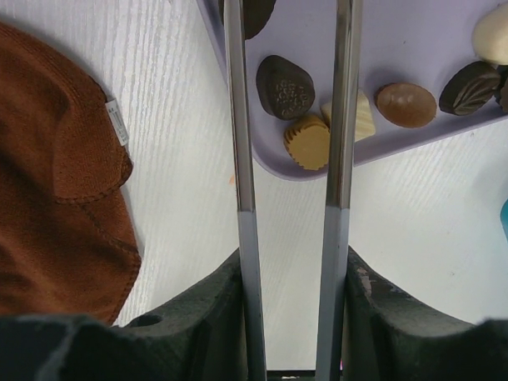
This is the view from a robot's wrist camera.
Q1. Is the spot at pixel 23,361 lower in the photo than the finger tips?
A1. yes

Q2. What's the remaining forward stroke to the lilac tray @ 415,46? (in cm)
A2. 11.7

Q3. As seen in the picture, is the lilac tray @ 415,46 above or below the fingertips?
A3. above

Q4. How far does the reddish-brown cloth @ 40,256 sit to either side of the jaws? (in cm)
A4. 14.1 to the left

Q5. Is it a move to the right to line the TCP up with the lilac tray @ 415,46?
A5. yes

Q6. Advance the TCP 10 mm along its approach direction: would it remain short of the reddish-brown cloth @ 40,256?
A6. yes

